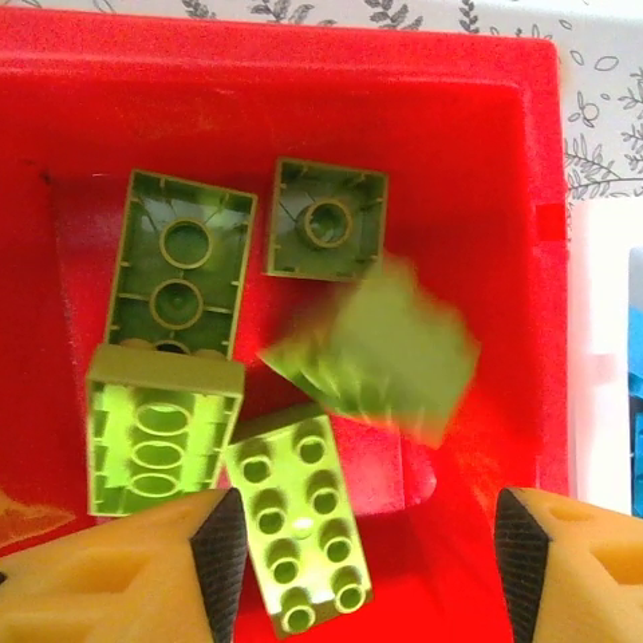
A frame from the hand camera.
> Which vertical edge of the frame is the closest one to the lime green brick located at (164, 409), left or right?
1) right
2) left
2
> Reading this image like a line of English text, which would you reach first, the lime green brick located at (164, 409) or the lime green lego located at (327, 221)?
1) the lime green lego
2) the lime green brick
2
